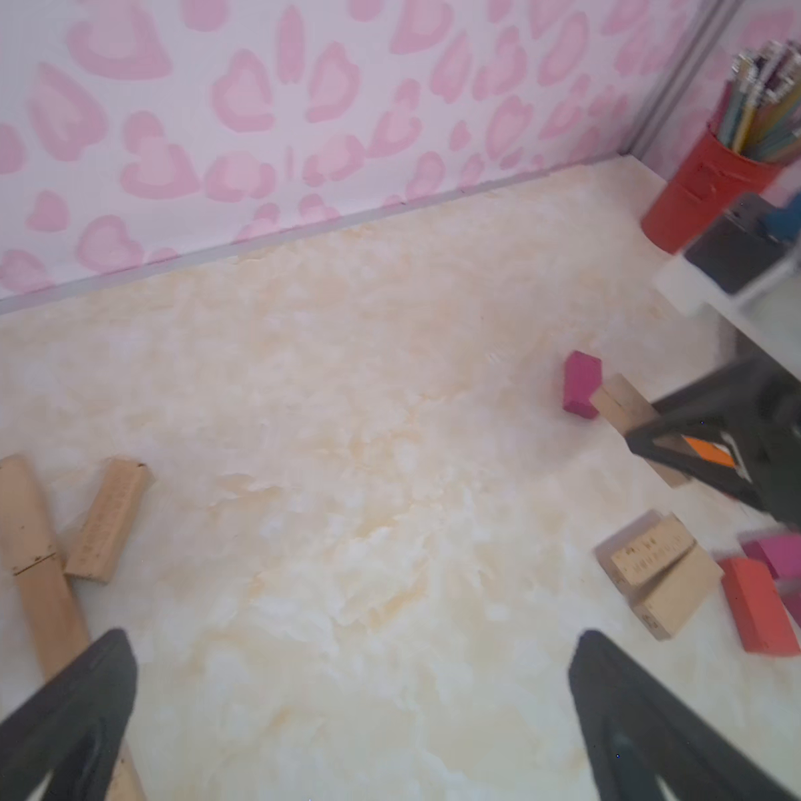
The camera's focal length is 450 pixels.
The red block located at (763, 627) sits toward which compass direction, west or east, if this photo was taken with the camera level and looking north?
east
If a perception system reported the red block located at (763, 627)'s side relative to the gripper in the camera view without error, which side would it report, left or right?
right
If I pad the canvas so the magenta block located at (795, 557) ends up centred, which side needs no padding, left or right?
left
